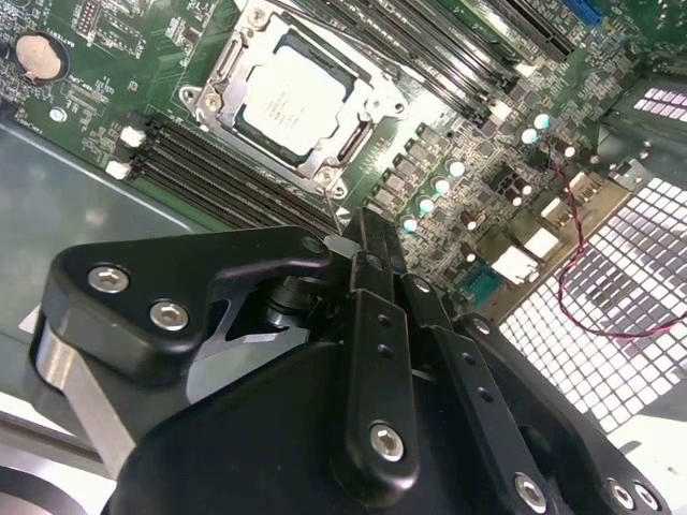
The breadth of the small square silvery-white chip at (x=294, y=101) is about 5 cm.
